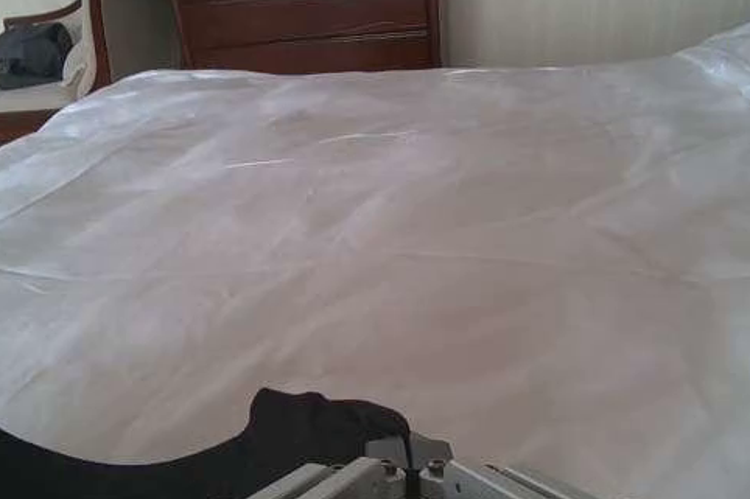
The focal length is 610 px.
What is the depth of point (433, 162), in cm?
67.7
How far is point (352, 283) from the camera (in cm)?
47.1
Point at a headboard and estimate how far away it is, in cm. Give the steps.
Position in the image: (265, 2)
Edges: (173, 3), (438, 3)
Size in the image = 438 − 173 = 265 px
True size ≈ 112.6 cm
Depth = focal length × true size / size in the image = 610 × 112.6 / 265 = 259.2 cm
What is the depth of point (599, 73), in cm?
104.5
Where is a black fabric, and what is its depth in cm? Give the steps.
Position in the image: (27, 50)
Edges: (23, 24), (29, 85)
Size in the image = √((29 − 23)² + (85 − 24)²) = 61 px
True size ≈ 29.0 cm
Depth = focal length × true size / size in the image = 610 × 29.0 / 61 = 290.0 cm
